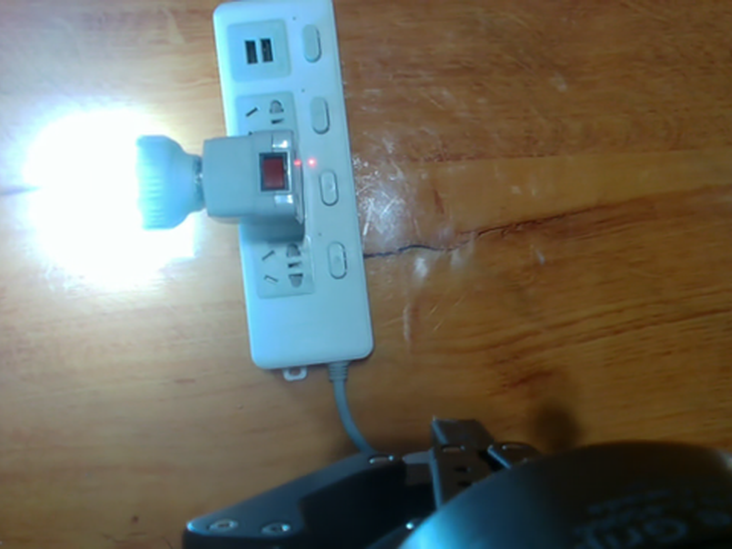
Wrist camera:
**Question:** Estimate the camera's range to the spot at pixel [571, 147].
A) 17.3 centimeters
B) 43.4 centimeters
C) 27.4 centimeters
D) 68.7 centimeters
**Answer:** B) 43.4 centimeters

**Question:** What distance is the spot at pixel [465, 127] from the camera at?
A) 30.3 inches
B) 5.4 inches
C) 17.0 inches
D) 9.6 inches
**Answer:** C) 17.0 inches

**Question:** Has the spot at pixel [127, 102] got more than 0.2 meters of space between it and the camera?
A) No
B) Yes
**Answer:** B) Yes

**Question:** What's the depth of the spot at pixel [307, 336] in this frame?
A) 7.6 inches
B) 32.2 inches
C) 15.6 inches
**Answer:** C) 15.6 inches

